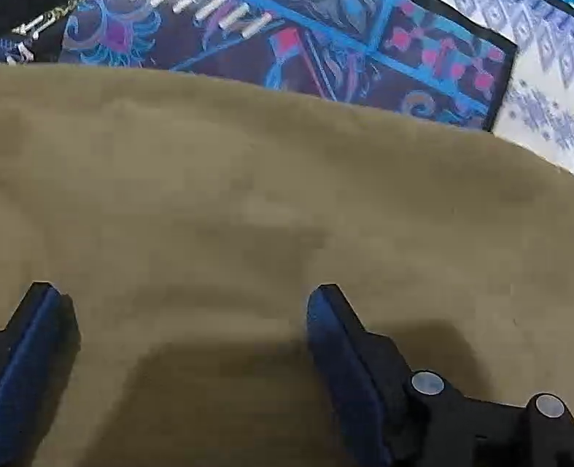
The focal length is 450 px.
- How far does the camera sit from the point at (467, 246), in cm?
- 14.4 cm
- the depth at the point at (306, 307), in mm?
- 121 mm
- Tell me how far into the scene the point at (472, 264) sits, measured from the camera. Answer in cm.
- 14.1 cm
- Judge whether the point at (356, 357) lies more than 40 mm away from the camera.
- yes
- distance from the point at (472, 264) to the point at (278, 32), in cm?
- 11.5 cm
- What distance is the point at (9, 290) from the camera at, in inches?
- 4.2 in
